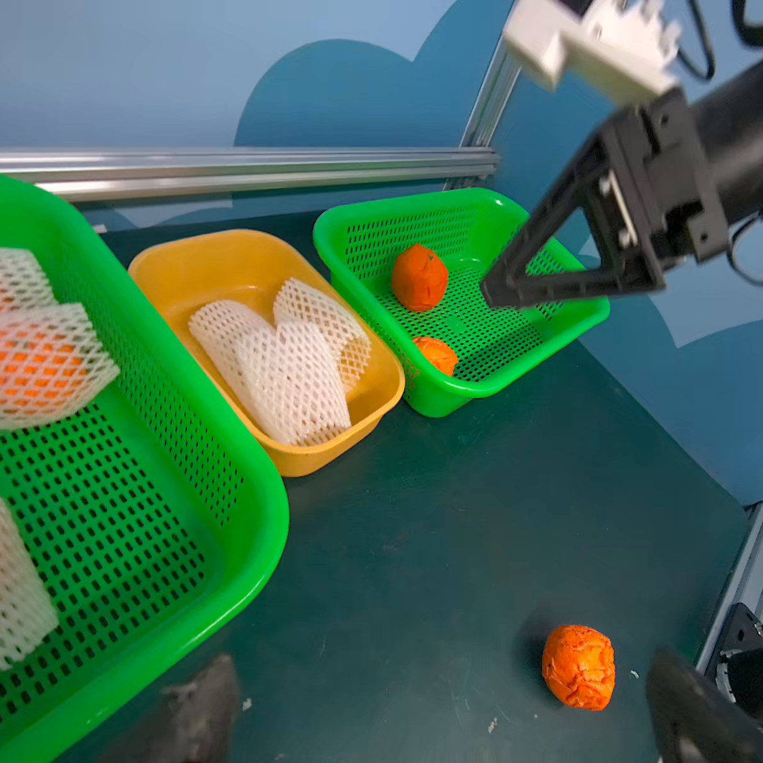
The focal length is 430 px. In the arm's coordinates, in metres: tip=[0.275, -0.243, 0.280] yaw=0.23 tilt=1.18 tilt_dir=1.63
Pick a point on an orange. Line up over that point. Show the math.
Orange: pixel (579, 655)
Going straight down, the gripper lands at: (296, 731)
Gap right in the image ≈ 0.207 m
Gap up in the image ≈ 0.048 m
Image right, in the arm's axes = (cos(yaw), sin(yaw)) = (cos(0.23), sin(0.23)) = (0.974, 0.228)
Image up, in the arm's axes = (-sin(yaw), cos(yaw)) = (-0.228, 0.974)
Move = gap right × image right + gap up × image up = 0.207 × (0.974, 0.228) + 0.048 × (-0.228, 0.974) = (0.191, 0.094) m
Goal = tip + move = (0.275, -0.243) + (0.191, 0.094) = (0.466, -0.149) m
Length of the move = √(0.191² + 0.094²) = 0.213 m
Lined up already (within 0.02 m)? 0.213 ≥ 0.02, so no
